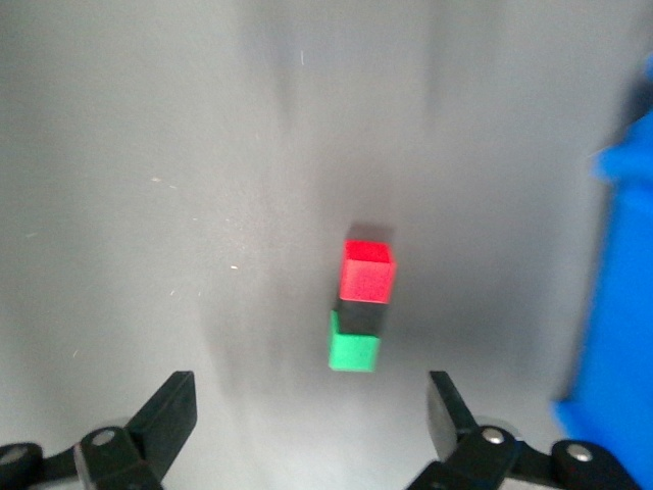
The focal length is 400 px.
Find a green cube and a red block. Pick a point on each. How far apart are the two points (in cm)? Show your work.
Green cube: pixel (354, 351), depth ≈ 31.2 cm
Red block: pixel (368, 262), depth ≈ 27.9 cm
Difference in the image plane ≈ 7.2 cm
Depth difference = 31.2 - 27.9 = 3.3 cm
Total distance = sqrt(difference in the image plane^2 + depth difference^2) = sqrt(7.2^2 + 3.3^2) = 7.9 cm
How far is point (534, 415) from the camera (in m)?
0.402
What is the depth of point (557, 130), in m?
0.287
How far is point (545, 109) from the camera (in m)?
0.280
